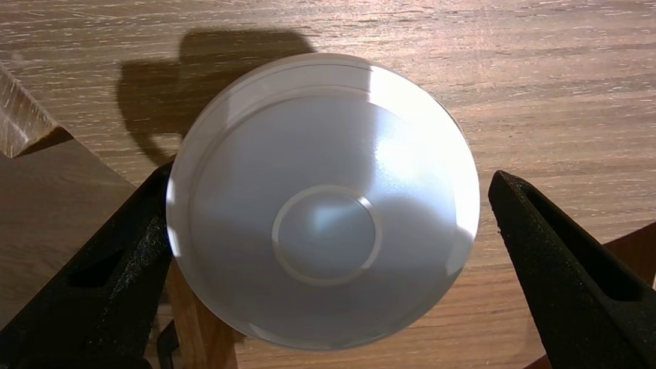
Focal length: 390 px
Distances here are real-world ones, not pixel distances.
The straight-line distance between the spot at pixel column 289, row 36 and the spot at pixel column 33, row 5 is 8.9 cm.
distance from the spot at pixel column 243, row 66 to the spot at pixel column 125, row 116 is roughly 4.9 cm
From the spot at pixel column 160, row 47 to the spot at pixel column 9, row 108 it is 5.8 cm.
